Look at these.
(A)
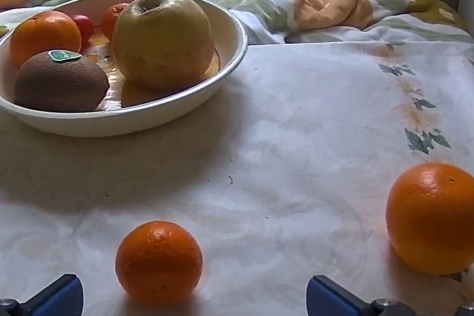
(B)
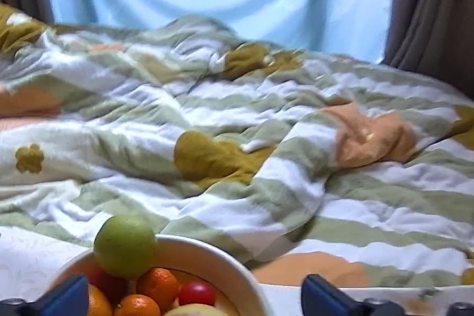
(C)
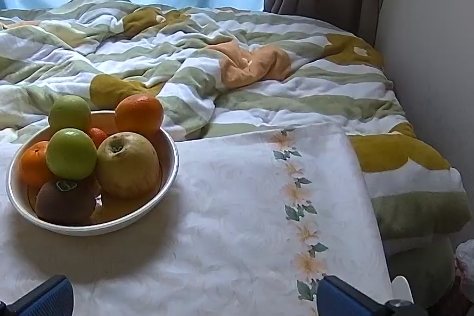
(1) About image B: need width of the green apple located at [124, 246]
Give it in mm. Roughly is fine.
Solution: 54 mm
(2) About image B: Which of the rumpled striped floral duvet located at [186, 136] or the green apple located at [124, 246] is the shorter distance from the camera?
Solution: the green apple
